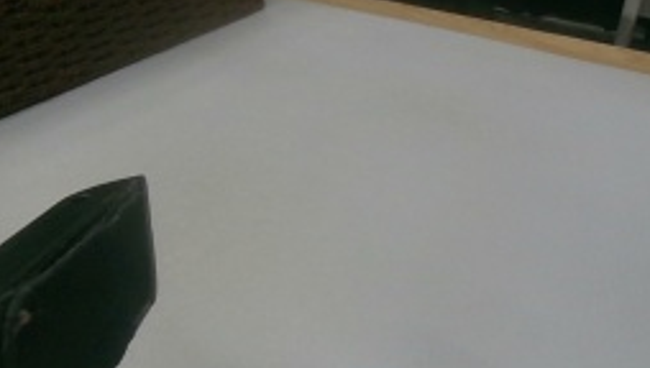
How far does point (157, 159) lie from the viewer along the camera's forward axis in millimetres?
341

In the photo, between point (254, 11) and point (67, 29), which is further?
point (254, 11)

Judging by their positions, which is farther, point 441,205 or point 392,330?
point 441,205

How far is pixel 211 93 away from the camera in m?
0.408

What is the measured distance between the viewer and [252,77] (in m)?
0.427

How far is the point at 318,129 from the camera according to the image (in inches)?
14.24

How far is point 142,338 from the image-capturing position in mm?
233

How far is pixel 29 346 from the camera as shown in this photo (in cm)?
6.0

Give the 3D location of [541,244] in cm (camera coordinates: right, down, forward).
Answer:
(10.5, 2.9, 26.4)

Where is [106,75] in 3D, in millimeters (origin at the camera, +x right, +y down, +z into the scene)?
(-169, -85, 439)

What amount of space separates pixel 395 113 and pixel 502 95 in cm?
8.1

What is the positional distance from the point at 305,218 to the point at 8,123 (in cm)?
23.2

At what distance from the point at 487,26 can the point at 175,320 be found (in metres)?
0.445

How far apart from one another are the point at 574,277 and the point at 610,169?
0.095 meters

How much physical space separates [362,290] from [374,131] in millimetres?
137

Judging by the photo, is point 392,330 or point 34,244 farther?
point 392,330

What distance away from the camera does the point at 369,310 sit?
0.781ft

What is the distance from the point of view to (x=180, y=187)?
1.040 ft

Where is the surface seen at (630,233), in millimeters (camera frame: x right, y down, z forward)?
(151, 25, 265)

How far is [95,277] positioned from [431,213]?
231 millimetres

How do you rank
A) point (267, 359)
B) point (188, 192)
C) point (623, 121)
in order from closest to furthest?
point (267, 359) → point (188, 192) → point (623, 121)

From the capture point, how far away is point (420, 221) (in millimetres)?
283

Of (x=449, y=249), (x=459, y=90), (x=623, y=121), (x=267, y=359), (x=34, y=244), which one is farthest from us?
(x=459, y=90)
